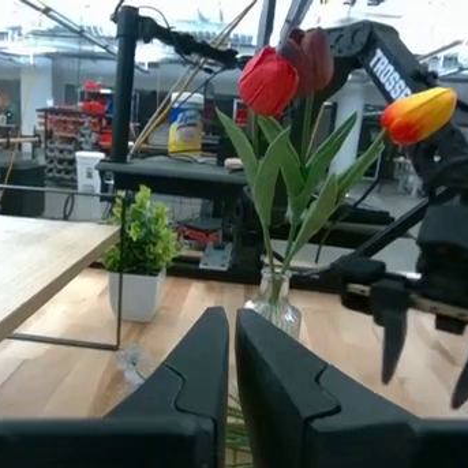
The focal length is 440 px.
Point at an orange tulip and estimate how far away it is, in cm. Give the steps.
Location: (416, 115)
Edge pixels: (412, 96), (430, 134)
Size in the image = √((430 - 412)² + (134 - 96)²) = 42 px
Physical size ≈ 3.3 cm
Distance from the camera = focal length × physical size / size in the image = 440 × 3.3 / 42 = 34.6 cm
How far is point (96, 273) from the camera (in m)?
0.80
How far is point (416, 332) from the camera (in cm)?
63.9
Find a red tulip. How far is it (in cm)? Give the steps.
Location: (268, 79)
Edge pixels: (246, 65), (290, 102)
Size in the image = √((290 - 246)² + (102 - 65)²) = 57 px
Physical size ≈ 4.1 cm
Distance from the camera = focal length × physical size / size in the image = 440 × 4.1 / 57 = 31.6 cm
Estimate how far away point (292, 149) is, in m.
0.35
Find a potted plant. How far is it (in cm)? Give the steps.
Location: (150, 244)
Edge pixels: (122, 306), (157, 204)
Size in the image = √((157 - 122)² + (306 - 204)²) = 108 px
Physical size ≈ 14.9 cm
Distance from the camera = focal length × physical size / size in the image = 440 × 14.9 / 108 = 60.7 cm
